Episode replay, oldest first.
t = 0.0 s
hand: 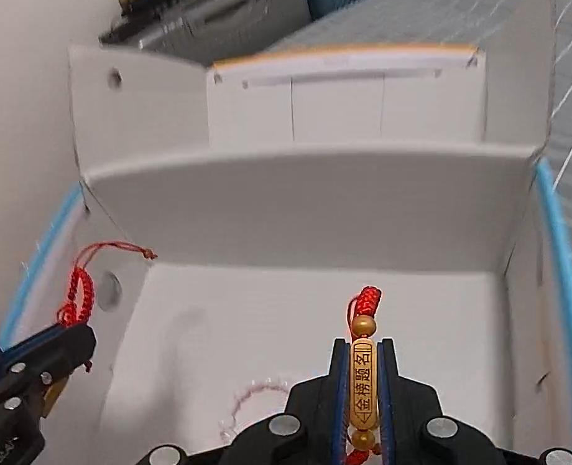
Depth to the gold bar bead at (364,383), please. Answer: It's 10.1 centimeters away.
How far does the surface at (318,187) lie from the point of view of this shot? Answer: The camera is 24.0 centimeters from the surface at (318,187).
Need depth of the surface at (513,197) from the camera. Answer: The depth is 20.0 centimeters.
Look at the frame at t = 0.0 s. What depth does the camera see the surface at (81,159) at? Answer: Roughly 28.6 centimeters.
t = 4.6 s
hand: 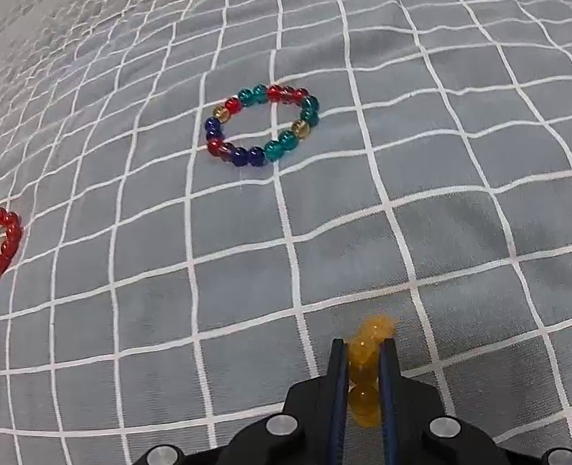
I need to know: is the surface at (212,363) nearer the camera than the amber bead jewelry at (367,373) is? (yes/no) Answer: No.
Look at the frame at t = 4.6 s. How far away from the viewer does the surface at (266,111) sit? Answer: 21.9 centimeters or so.
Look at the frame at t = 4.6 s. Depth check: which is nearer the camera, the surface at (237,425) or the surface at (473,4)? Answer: Pretty sure it's the surface at (237,425).
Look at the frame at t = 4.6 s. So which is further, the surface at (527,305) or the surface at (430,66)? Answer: It's the surface at (430,66).
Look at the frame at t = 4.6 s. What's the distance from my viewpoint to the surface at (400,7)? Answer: Maybe 24.8 centimeters.
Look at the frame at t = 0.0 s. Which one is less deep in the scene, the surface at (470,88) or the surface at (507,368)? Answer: Looks like the surface at (507,368).
